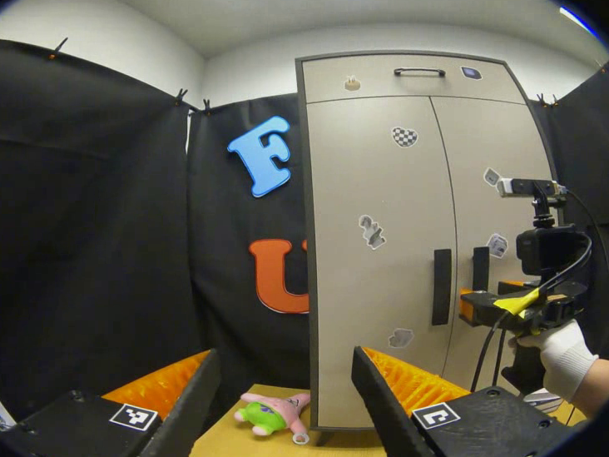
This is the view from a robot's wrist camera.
Q: Please report the distance between the lens and the pale grey double-door shoe cabinet at <378, 267>. I need it in m. Number only.
A: 0.433
Q: Depth reading at the thin handle at <419, 70>, in m? Number only.
A: 0.423
Q: What's the straight distance from the thin handle at <419, 70> over to the pale grey double-door shoe cabinet at <378, 267>, in m? Number only.
A: 0.470
Q: what is distance of the spot at <385, 181> to the camera
I need it in m. Number only.
A: 0.436
Q: Checking: how far is the spot at <284, 230> from the spot at <452, 377>, in m? Number only.
A: 0.737
Q: What's the z-distance of the spot at <232, 55> from the camera, in m? Number only.
A: 1.374
Q: The spot at <452, 377> or the spot at <284, 230>: which one is farther away from the camera?
A: spot at <284, 230>
Q: The spot at <195, 419> or the spot at <299, 265>: which one is nearer the camera?
A: spot at <195, 419>
